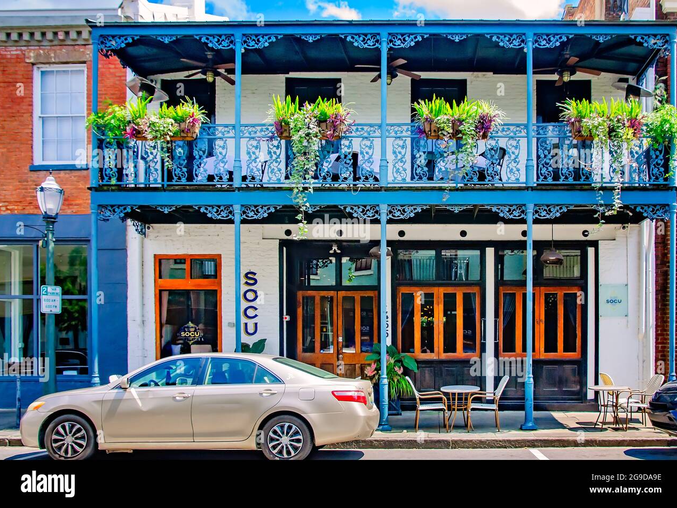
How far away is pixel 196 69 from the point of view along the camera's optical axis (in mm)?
12458

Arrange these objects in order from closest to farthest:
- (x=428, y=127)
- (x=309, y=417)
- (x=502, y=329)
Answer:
1. (x=309, y=417)
2. (x=428, y=127)
3. (x=502, y=329)

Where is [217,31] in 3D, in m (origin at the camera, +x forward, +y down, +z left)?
(10.48, -3.72, 2.03)

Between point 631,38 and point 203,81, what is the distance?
799cm

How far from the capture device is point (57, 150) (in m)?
12.6

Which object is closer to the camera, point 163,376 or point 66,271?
point 163,376

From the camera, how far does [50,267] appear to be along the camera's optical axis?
10.4 metres

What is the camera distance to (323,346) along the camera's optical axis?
12.5m

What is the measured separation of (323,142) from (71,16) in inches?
234

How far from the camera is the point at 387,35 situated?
10395 mm

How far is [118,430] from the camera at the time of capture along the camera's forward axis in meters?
8.12

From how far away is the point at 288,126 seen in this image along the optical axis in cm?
1039

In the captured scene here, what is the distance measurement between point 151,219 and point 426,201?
5.38 metres

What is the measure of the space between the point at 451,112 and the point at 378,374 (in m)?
4.70

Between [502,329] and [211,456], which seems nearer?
[211,456]

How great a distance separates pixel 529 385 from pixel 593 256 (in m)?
3.46

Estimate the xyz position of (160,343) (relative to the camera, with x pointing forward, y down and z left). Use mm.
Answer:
(12335, 1764, 3490)

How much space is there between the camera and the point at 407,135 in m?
11.3

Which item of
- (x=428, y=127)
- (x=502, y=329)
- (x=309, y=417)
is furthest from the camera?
(x=502, y=329)

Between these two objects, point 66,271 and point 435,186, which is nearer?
point 435,186

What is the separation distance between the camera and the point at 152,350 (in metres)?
12.3

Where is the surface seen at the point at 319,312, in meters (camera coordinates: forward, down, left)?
(12.59, 1.18, 0.39)

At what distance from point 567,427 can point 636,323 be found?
115 inches
